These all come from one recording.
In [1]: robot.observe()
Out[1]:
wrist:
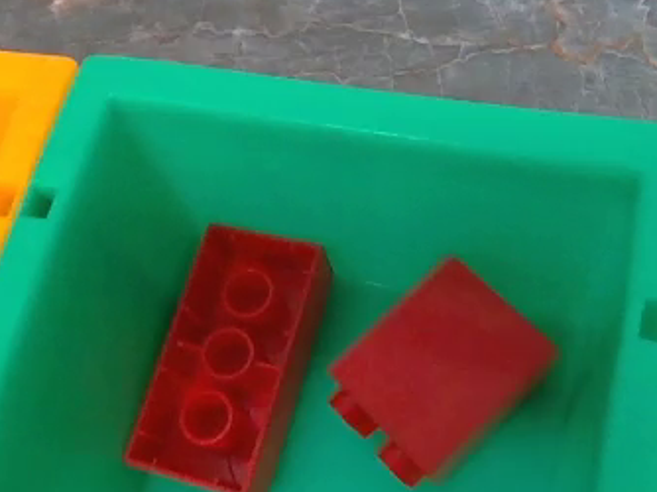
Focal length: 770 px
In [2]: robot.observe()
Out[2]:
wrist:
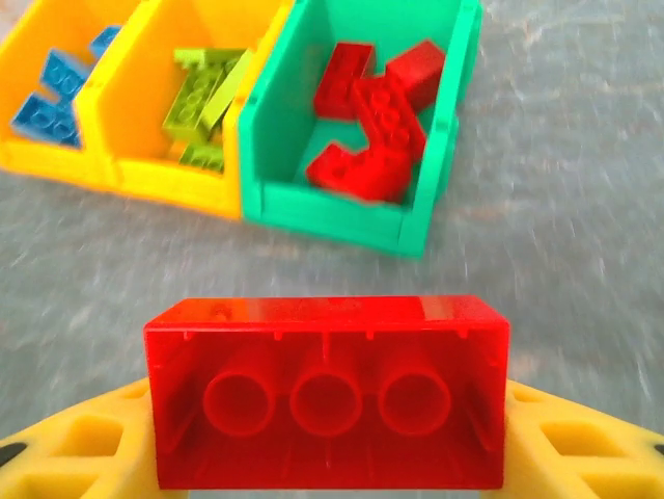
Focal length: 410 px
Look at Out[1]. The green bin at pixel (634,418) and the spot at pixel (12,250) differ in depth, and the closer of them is the green bin at pixel (634,418).
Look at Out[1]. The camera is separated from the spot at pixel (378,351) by 0.169 metres.
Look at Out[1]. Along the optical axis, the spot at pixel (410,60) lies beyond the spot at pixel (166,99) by 0.090 metres.
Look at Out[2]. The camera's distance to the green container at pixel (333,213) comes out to 0.245 metres.
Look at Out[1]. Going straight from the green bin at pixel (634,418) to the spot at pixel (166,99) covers 0.101 metres.
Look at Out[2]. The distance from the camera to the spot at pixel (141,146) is 0.317 metres.
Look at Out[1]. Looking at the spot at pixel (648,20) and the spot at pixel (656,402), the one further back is the spot at pixel (648,20).
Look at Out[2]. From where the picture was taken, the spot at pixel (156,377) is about 0.071 metres away.
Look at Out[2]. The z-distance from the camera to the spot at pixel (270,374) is 0.072 metres.
